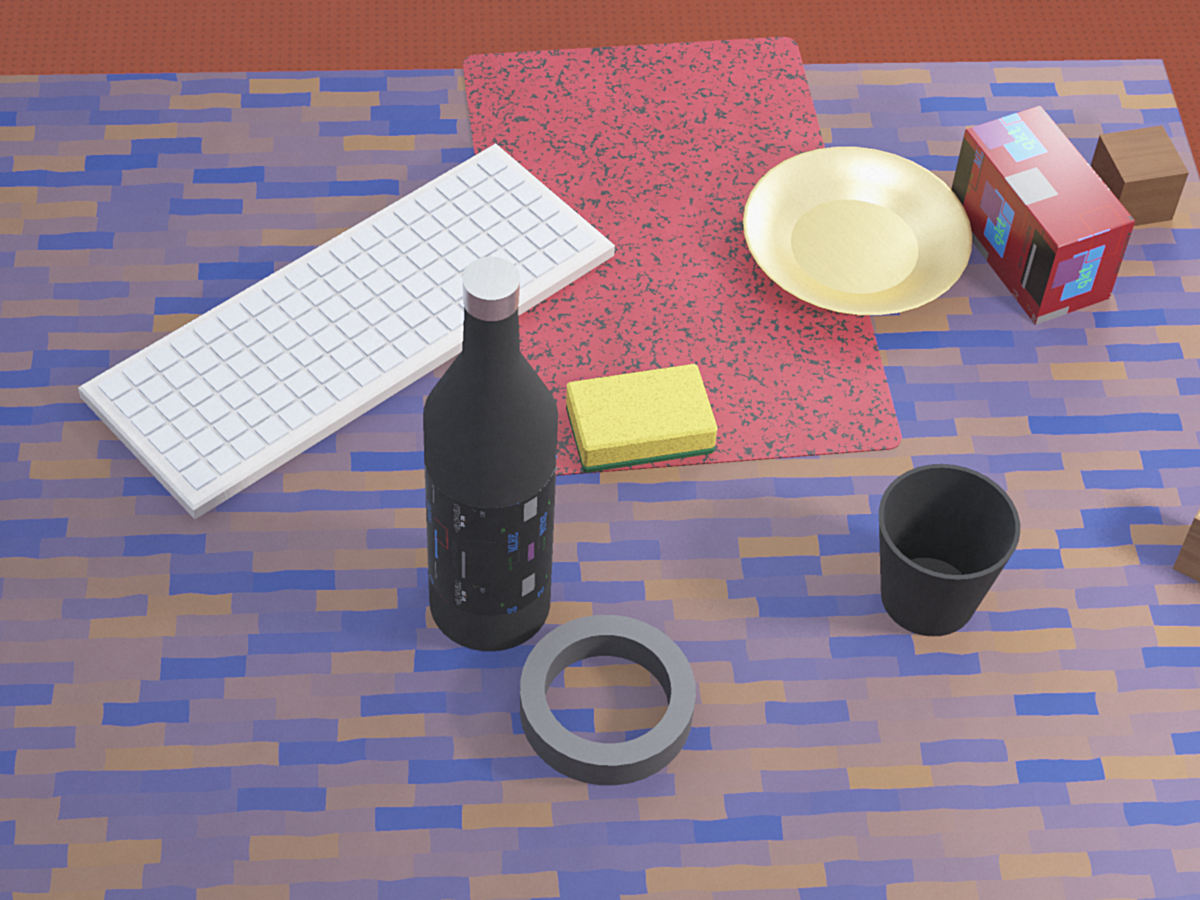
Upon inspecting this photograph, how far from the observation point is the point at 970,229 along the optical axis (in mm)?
1586

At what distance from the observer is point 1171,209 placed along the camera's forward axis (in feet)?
5.322

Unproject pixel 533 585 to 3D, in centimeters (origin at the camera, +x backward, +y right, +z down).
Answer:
(-134.5, -4.0, 8.1)

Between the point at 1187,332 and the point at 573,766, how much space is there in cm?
56.0

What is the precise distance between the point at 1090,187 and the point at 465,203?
1.423 ft

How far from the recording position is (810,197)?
1.619 metres

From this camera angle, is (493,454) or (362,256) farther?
(362,256)

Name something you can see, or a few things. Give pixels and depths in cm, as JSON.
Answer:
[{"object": "cup", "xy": [944, 540], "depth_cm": 142.2}, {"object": "sponge", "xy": [640, 418], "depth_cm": 146.3}]

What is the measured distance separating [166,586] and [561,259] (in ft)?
1.189

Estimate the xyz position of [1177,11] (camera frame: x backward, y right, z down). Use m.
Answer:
(-2.919, 0.750, -0.570)

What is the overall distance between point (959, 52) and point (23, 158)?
153.7 cm

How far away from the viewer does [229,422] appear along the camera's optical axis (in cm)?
146.0

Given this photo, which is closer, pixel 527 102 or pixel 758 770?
pixel 758 770

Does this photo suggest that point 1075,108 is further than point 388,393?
Yes

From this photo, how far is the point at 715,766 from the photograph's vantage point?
1.340 meters

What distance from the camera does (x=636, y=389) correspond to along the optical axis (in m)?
1.478

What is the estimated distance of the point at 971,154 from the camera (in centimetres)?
156.9

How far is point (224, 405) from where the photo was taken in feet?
4.819
